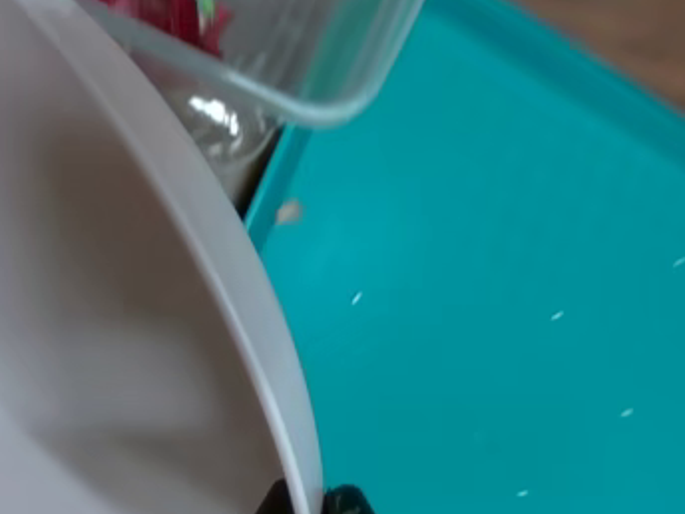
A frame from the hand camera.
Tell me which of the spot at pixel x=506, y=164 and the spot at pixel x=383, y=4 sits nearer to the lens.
The spot at pixel x=383, y=4.
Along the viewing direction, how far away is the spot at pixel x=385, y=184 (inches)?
11.3 inches, roughly.
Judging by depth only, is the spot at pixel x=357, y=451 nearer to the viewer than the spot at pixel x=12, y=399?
No
